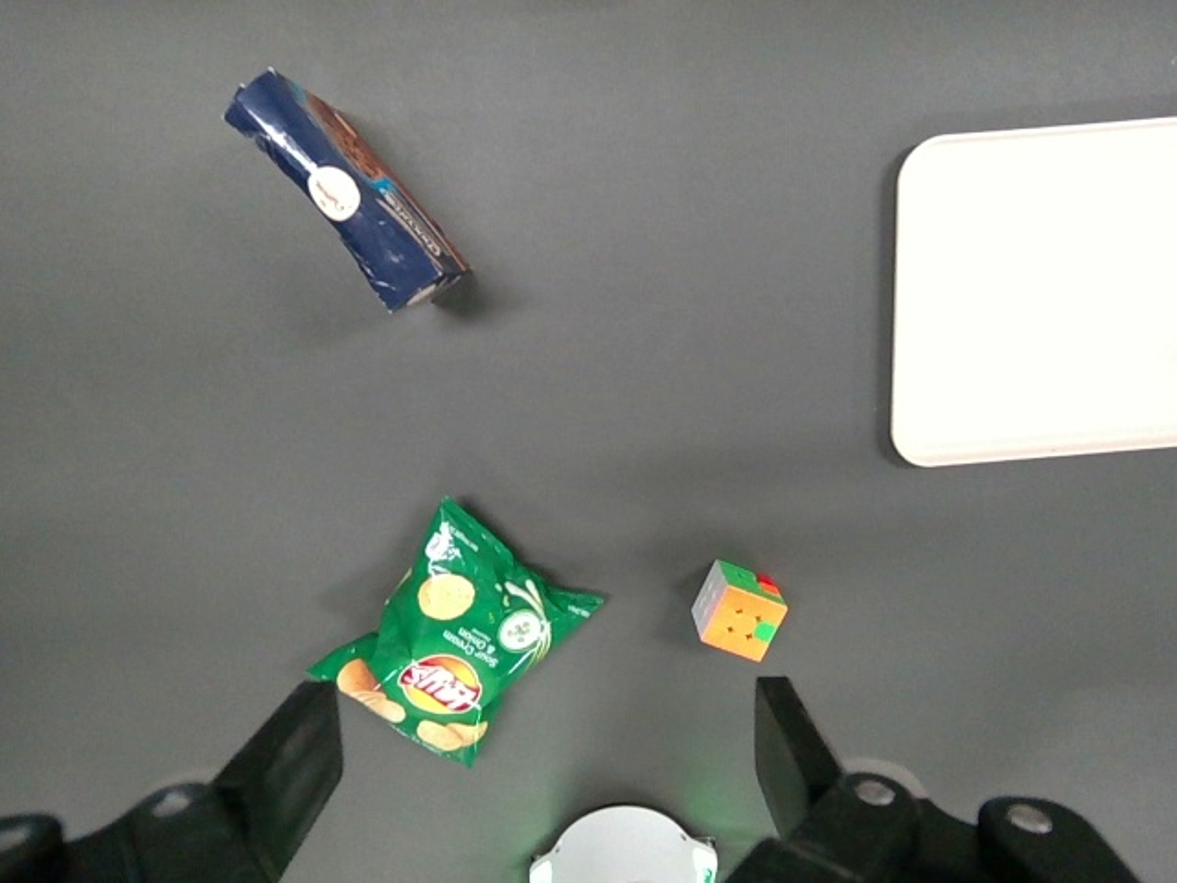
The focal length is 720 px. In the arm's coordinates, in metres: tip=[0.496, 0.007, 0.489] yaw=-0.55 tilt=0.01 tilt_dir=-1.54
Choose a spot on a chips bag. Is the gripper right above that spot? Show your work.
Chips bag: at (457, 635)
Spot straight below the gripper: (572, 424)
Gap right in the image ≈ -0.091 m
Gap up in the image ≈ -0.158 m
Image right, in the arm's axes = (cos(yaw), sin(yaw)) = (cos(-0.55), sin(-0.55)) = (0.853, -0.523)
Image up, in the arm's axes = (-sin(yaw), cos(yaw)) = (0.523, 0.853)
Move = gap right · image right + gap up · image up = -0.091 · (0.853, -0.523) + (-0.158) · (0.523, 0.853) = (-0.160, -0.087) m
New position = tip + move = (0.496, 0.007) + (-0.160, -0.087) = (0.336, -0.080) m
Distance to move = √((-0.160)² + (-0.087)²) = 0.182 m
Lined up (within 0.02 m)? 0.182 ≥ 0.02, so no
